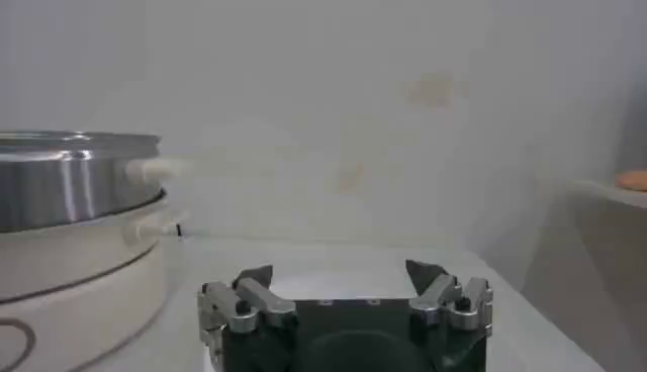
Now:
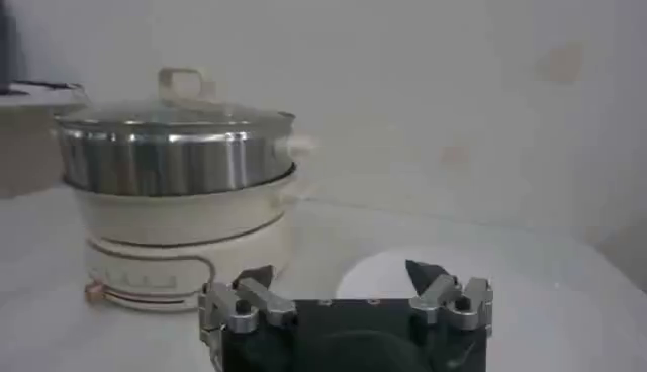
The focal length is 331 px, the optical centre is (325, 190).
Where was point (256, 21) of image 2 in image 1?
[137, 43]
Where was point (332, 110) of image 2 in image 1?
[226, 138]
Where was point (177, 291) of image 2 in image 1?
out of view
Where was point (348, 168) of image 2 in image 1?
[246, 198]
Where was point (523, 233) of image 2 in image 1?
[421, 252]
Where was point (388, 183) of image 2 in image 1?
[289, 212]
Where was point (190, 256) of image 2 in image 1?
[2, 316]
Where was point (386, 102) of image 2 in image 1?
[282, 129]
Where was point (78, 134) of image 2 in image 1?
out of view
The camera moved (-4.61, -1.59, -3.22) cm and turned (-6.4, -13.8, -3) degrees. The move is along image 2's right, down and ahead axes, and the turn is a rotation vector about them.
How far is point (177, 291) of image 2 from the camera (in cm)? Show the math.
Same point in image 1: out of view, so can't triangulate
Depth ≈ 37.3 cm
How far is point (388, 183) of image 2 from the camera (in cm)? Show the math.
Same point in image 1: (289, 212)
Lens distortion: small
Without the rotation = (289, 212) rotated by (6.4, 13.8, 3) degrees = (369, 175)
Shift in x = 369 − 388 = -19 px
Pixels from centre = 369 − 325 = 44 px
Depth = (focal length × move right − pixels from centre × move ahead) / shift = (331 × (-4.61) − 44 × (-3.22)) / (-19) = (-1525.91 − (-141.68)) / (-19) = -1384.23 / (-19) = 72.9 cm
